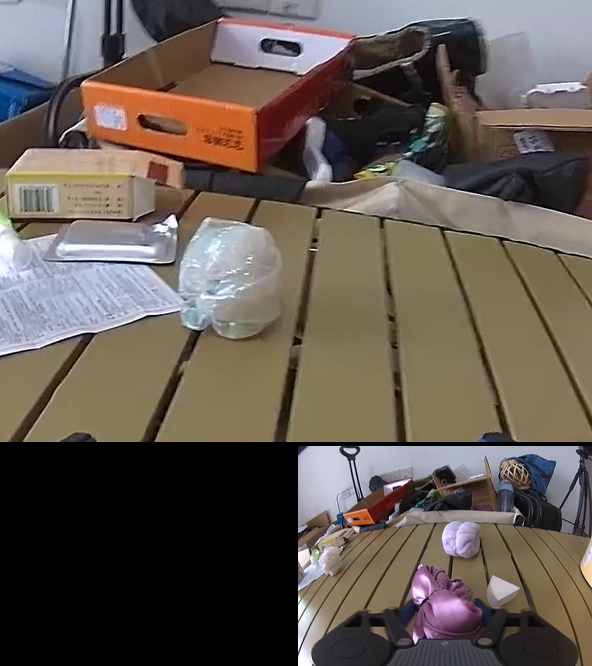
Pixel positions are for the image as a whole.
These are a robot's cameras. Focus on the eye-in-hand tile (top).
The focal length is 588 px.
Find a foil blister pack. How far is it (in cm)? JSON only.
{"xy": [112, 242], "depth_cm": 41.8}
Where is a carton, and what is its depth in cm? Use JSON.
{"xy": [88, 187], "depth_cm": 45.1}
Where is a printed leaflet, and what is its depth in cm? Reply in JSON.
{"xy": [10, 312], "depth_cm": 33.6}
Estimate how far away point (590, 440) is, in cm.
29.3
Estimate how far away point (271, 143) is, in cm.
60.1
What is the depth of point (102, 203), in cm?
45.9
